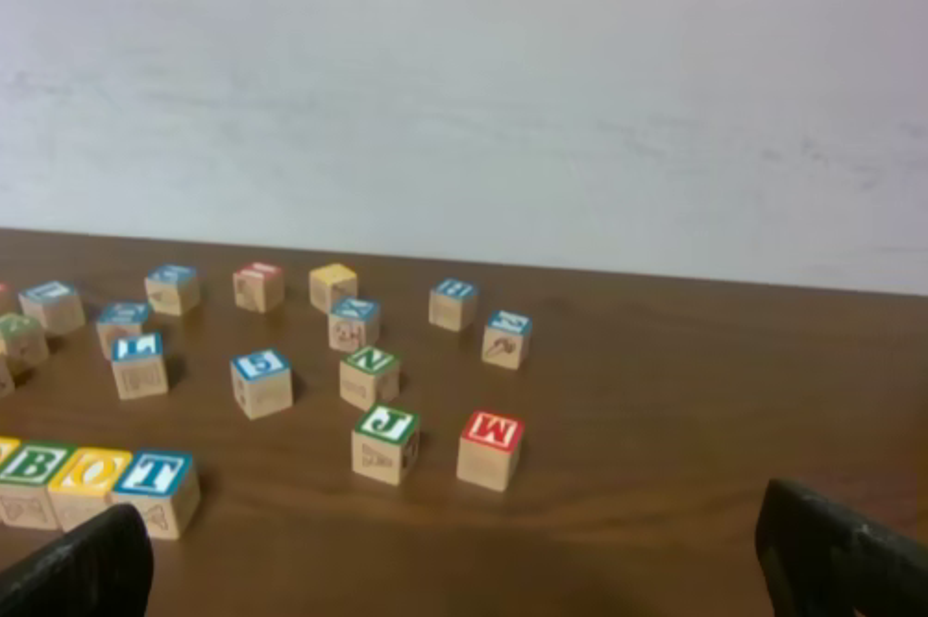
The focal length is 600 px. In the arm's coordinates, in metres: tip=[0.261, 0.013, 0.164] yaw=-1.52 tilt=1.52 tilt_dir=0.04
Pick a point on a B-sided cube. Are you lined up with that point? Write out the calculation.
B-sided cube: at (383, 433)
Spot straight below the gripper: below the image
Error right in the image ≈ -0.023 m
Error up in the image ≈ 0.202 m
Image right, in the arm's axes = (cos(yaw), sin(yaw)) = (cos(-1.52), sin(-1.52)) = (0.051, -0.999)
Image up, in the arm's axes = (-sin(yaw), cos(yaw)) = (0.999, 0.051)
Move = error right × image right + error up × image up = -0.023 × (0.051, -0.999) + 0.202 × (0.999, 0.051) = (0.201, 0.033) m
Target = tip + move = (0.261, 0.013) + (0.201, 0.033) = (0.462, 0.046) m
Distance to move = √(0.201² + 0.033²) = 0.204 m
Lined up (within 0.02 m)? 0.204 ≥ 0.02, so no
